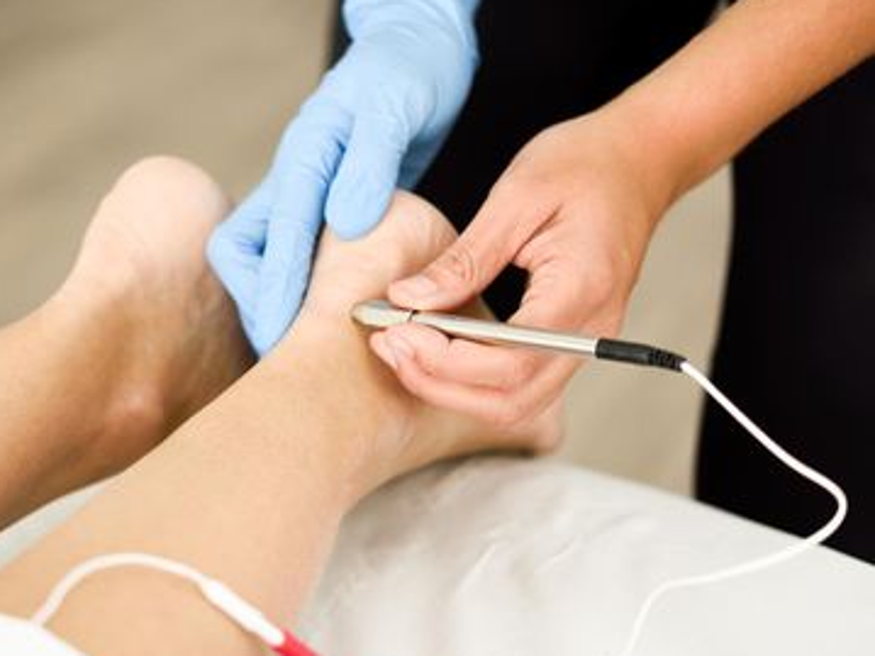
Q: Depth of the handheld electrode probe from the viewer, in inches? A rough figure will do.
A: Somewhere near 30 inches.
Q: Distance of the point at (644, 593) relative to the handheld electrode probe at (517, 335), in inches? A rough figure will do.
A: Close to 5 inches.
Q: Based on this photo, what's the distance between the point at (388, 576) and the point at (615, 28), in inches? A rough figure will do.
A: The distance is about 12 inches.
